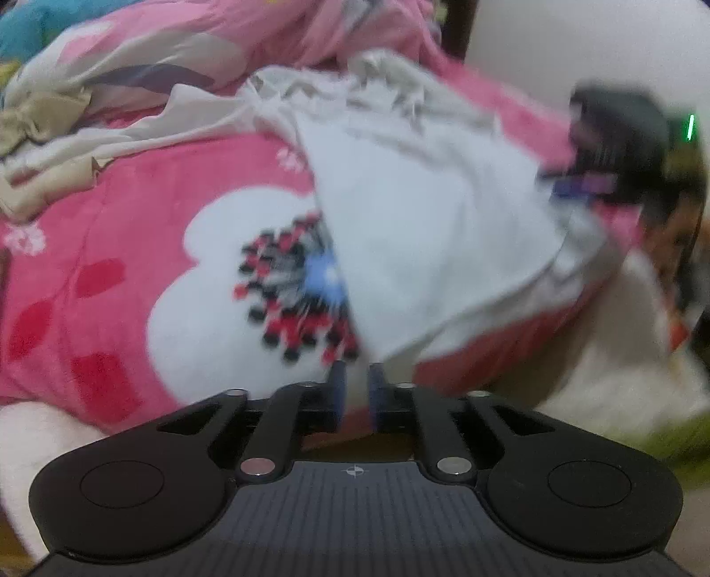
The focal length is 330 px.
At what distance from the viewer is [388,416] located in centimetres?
9.2

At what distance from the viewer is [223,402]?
0.086 m

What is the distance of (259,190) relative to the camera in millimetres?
266

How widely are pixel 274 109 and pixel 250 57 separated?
0.247 m

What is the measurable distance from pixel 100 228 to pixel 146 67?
342 millimetres

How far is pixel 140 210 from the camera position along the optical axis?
23.7cm

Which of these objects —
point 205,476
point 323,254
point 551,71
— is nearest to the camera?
point 205,476

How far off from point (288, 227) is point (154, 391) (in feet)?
0.478

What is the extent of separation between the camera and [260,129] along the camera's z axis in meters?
0.347

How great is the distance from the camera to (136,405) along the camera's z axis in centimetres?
15.4

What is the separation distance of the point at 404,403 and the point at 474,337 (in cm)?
13.8

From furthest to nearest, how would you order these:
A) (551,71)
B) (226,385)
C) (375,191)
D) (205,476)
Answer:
1. (551,71)
2. (375,191)
3. (226,385)
4. (205,476)

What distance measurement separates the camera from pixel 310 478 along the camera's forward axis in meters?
0.058

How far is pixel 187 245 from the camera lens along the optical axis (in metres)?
0.214

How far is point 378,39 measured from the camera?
0.551m

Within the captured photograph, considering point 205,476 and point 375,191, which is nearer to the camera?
point 205,476

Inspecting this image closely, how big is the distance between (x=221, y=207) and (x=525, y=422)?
25.2 cm

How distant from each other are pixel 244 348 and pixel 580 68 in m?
1.758

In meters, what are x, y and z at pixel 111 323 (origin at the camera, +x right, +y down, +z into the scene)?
(-0.151, 0.018, 0.164)

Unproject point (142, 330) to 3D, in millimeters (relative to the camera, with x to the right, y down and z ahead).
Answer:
(-127, 21, 167)

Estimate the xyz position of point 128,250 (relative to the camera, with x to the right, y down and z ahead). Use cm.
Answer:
(-17.1, -3.3, 20.5)

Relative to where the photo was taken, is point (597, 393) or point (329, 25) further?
point (329, 25)
